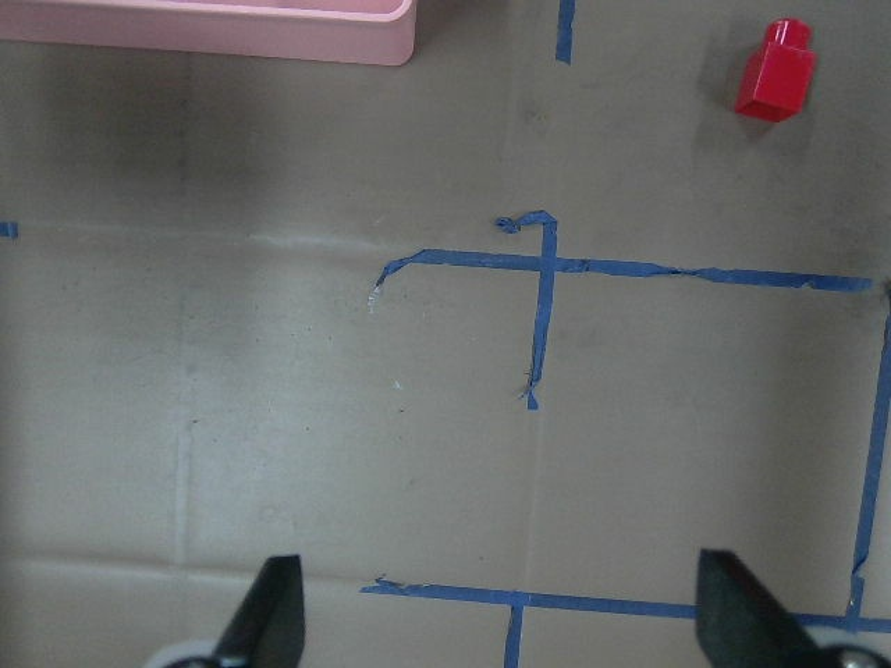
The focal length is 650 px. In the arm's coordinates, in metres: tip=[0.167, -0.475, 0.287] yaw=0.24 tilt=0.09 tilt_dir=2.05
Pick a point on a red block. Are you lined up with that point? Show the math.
Red block: at (777, 75)
Spot straight below the gripper: (478, 411)
Offset right in the picture ≈ 0.189 m
Offset up in the picture ≈ 0.208 m
Picture right, in the arm's axes = (cos(yaw), sin(yaw)) = (cos(0.24), sin(0.24)) = (0.971, 0.238)
Picture up, in the arm's axes = (-sin(yaw), cos(yaw)) = (-0.238, 0.971)
Move = offset right * picture right + offset up * picture up = 0.189 * (0.971, 0.238) + 0.208 * (-0.238, 0.971) = (0.134, 0.247) m
New position = tip + move = (0.167, -0.475) + (0.134, 0.247) = (0.301, -0.228) m
Distance to move = sqrt(0.134^2 + 0.247^2) = 0.281 m
Lined up (within 0.02 m)? 0.281 >= 0.02, so no
